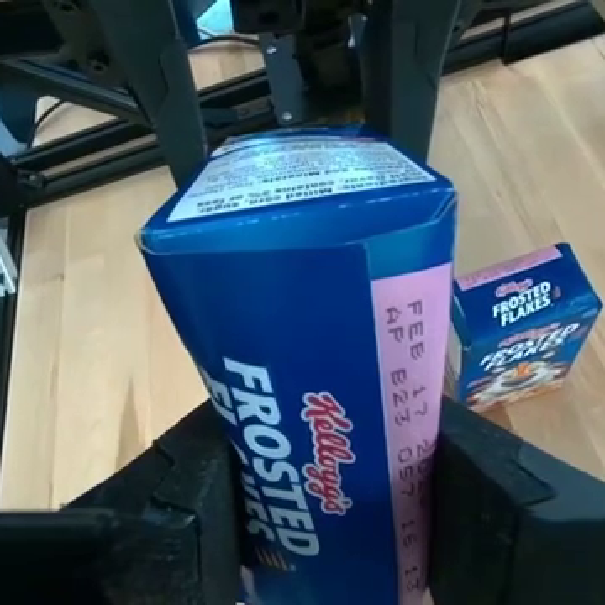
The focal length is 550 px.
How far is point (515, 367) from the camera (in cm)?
31.7
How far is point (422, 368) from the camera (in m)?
0.074
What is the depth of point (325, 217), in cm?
6.8
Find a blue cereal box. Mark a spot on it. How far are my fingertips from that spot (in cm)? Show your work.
Where the fingertips would meet: pixel (328, 396), depth ≈ 10.9 cm
Blue cereal box: pixel (525, 301), depth ≈ 27.8 cm
Forward = object depth - fingertip depth = 27.8 - 10.9 = 16.9 cm
Right of the fingertips ≈ 11.7 cm
Down from the fingertips ≈ -2.0 cm
Total distance = √(forward² + right² + down²) = √(16.9² + 11.7² + (-2.0)²) = 20.7 cm
